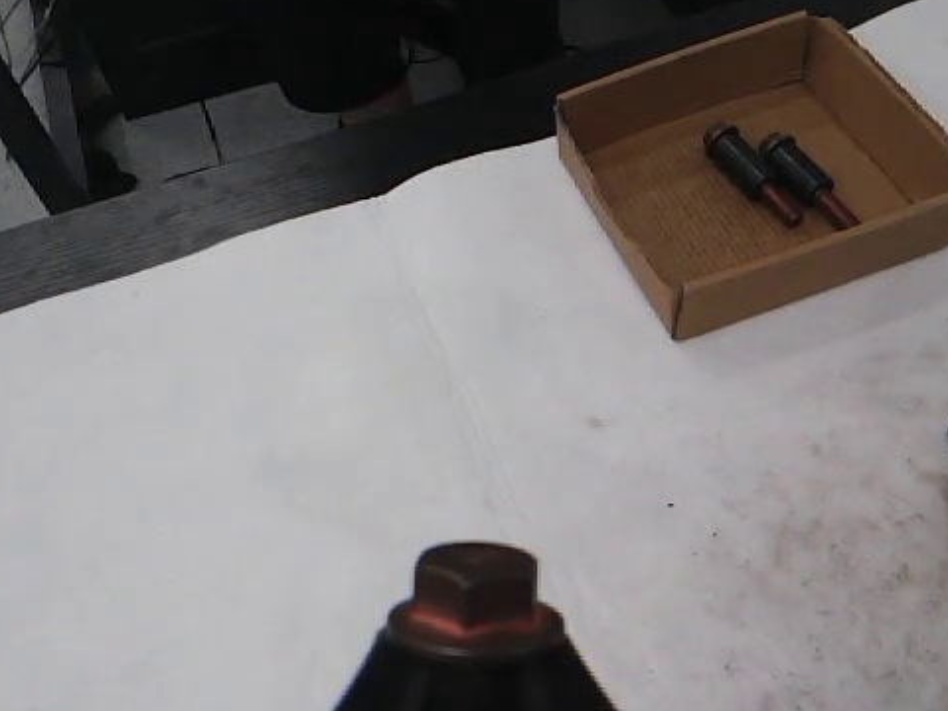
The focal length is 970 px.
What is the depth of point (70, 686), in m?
0.412
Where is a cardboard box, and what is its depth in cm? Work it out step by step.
Pixel: (820, 253)
Opposite edges: (600, 224), (922, 110)
Size in pixels = sqrt((922 - 600)**2 + (224 - 110)**2) = 342 px
Real size ~ 16.8 cm
Distance from the camera = focal length * real size / size in pixels = 970 * 16.8 / 342 = 47.6 cm
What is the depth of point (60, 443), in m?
0.483
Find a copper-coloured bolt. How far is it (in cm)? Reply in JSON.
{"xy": [476, 585], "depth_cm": 10.6}
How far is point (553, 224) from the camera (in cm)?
52.6
